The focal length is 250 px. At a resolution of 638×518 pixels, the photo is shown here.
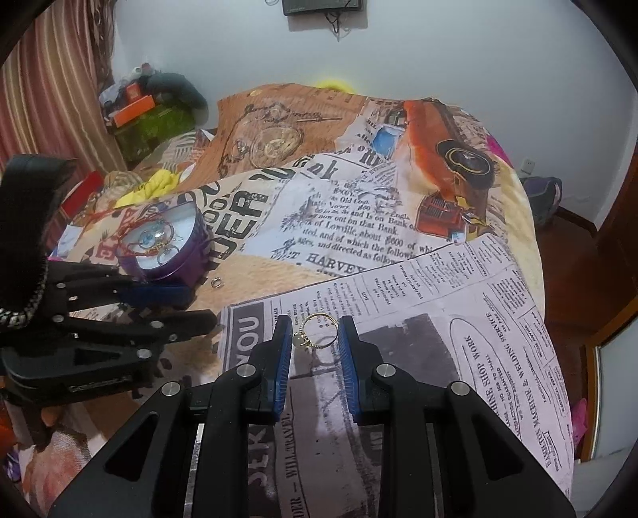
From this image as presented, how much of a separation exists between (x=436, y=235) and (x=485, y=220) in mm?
242

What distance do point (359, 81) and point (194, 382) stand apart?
1412mm

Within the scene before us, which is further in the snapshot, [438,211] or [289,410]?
[438,211]

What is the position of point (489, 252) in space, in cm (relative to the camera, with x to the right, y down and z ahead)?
(17.0, -1.1, 19.0)

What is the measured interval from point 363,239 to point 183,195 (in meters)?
0.258

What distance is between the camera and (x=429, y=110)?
0.507 meters

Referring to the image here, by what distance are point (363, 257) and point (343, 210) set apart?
59 mm

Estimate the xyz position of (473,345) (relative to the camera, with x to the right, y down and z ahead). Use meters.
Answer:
(0.108, 0.054, 0.131)

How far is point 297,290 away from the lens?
0.186 metres

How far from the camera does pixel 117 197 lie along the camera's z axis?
68.1 centimetres

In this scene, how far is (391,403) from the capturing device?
62mm

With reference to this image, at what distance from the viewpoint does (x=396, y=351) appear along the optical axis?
140 mm

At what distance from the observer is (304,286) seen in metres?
0.189

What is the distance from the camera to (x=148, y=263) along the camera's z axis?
174 millimetres

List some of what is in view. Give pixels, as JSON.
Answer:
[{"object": "gold ring", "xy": [318, 330]}]

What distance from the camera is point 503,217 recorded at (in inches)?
13.83

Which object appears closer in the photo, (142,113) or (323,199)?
(323,199)

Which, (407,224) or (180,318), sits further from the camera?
(407,224)
